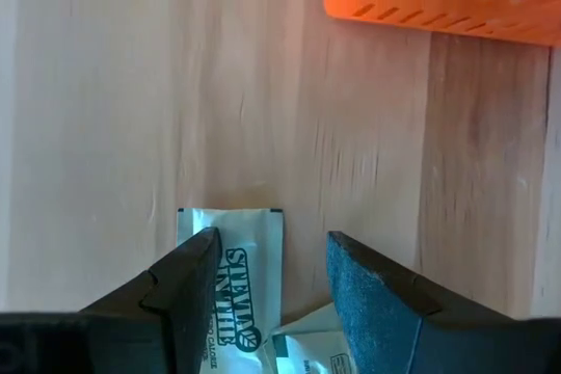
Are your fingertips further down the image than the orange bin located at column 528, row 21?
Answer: Yes.
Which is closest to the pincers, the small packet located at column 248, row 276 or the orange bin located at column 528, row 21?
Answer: The small packet.
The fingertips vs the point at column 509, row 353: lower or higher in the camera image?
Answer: Higher.
